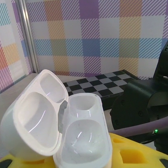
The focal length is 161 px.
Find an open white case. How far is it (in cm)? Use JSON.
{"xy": [78, 147], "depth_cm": 6.3}
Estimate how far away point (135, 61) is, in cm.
72.6
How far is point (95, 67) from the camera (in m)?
0.804
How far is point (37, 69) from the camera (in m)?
0.909
